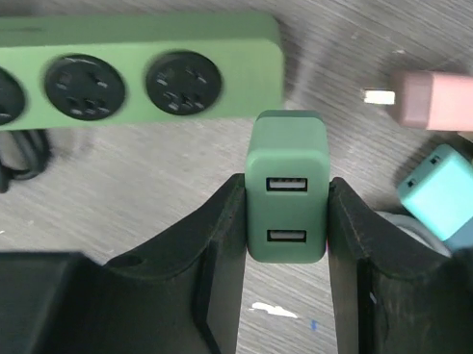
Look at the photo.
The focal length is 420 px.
[request] What's the camera depth reading for the green socket strip at (181, 65)?
[1] 0.763 meters
[2] 0.471 meters
[3] 0.291 meters
[4] 0.179 meters
[reply] [4] 0.179 meters
[request] Looking at the plug at (286, 159), how wide is it?
[1] 0.025 meters
[2] 0.071 meters
[3] 0.015 meters
[4] 0.042 meters
[reply] [1] 0.025 meters
[request] How long do you think the plug at (286, 159) is?
[1] 0.051 meters
[2] 0.088 meters
[reply] [1] 0.051 meters
[request] How far is the plug at (286, 159) from me, looking through this camera?
[1] 0.122 meters
[2] 0.057 meters
[3] 0.562 meters
[4] 0.262 meters
[reply] [1] 0.122 meters
